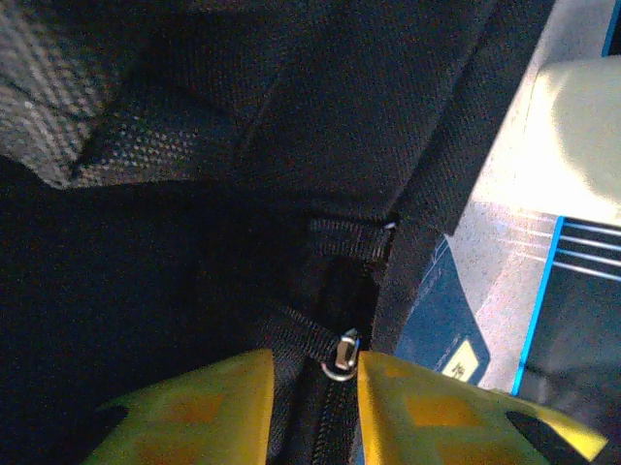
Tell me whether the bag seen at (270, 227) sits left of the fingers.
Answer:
Yep.
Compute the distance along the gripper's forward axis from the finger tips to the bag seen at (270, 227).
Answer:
0.02 m in the pointing direction.
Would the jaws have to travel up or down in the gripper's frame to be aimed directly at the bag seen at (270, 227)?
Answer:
Shift up.
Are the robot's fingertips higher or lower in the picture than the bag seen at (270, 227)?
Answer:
In the picture, the robot's fingertips appear lower than the bag seen at (270, 227).
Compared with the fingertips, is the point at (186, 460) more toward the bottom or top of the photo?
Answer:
The point at (186, 460) is closer to the bottom edge than the fingertips.
